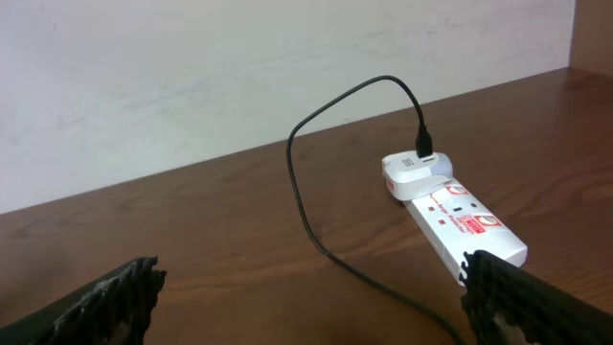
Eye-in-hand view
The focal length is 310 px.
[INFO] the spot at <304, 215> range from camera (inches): 15
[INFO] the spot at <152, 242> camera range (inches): 17
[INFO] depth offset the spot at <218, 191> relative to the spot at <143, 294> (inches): 17
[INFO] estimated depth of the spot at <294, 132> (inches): 23
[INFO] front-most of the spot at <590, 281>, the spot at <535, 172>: spot at <590, 281>
